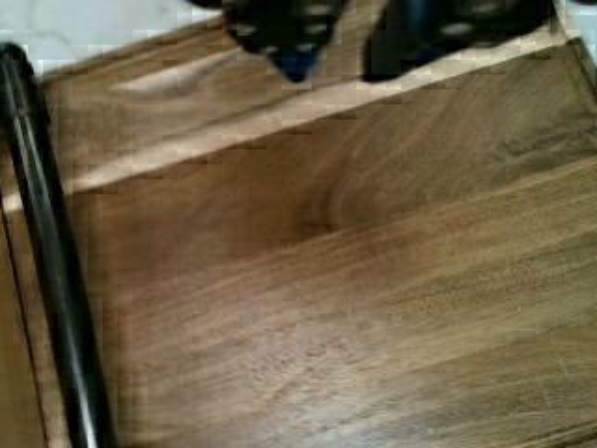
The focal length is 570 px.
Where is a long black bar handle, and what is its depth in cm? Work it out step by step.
Location: (23, 116)
Edges: (34, 250), (74, 241)
Apparent size = √((74 − 34)² + (250 − 241)²) = 41 px
Real size ≈ 2.0 cm
Depth = focal length × real size ÷ apparent size = 570 × 2.0 ÷ 41 = 27.8 cm
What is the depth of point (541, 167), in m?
0.337
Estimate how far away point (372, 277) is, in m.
0.334
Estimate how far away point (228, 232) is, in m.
0.350
